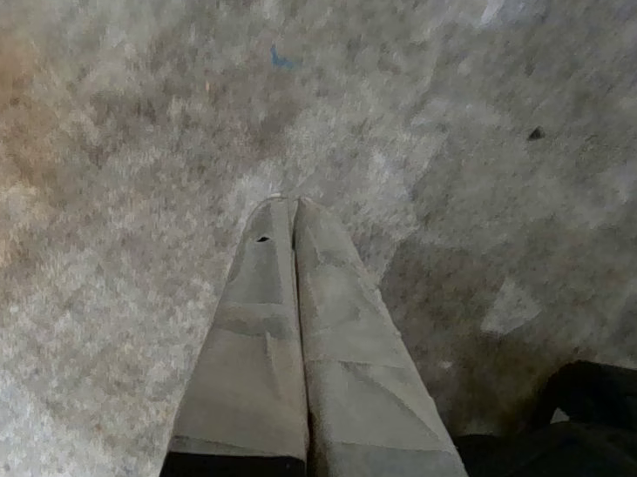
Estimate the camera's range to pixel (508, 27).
52.1 centimetres
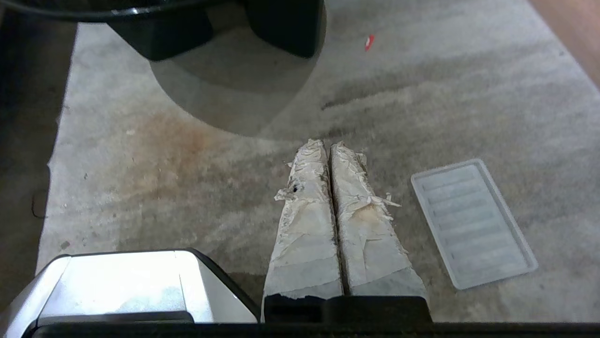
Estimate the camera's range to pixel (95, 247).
75.9 centimetres
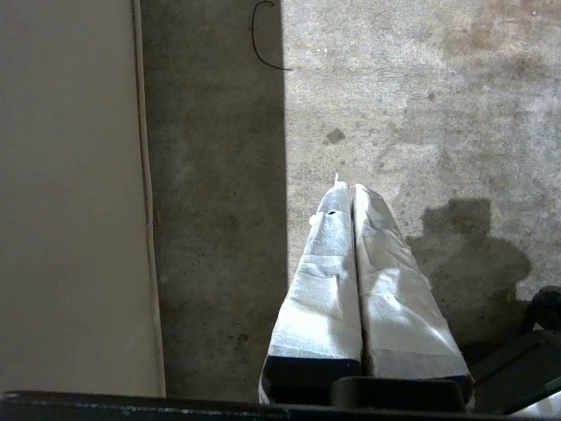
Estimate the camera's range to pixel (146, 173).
39.3 centimetres
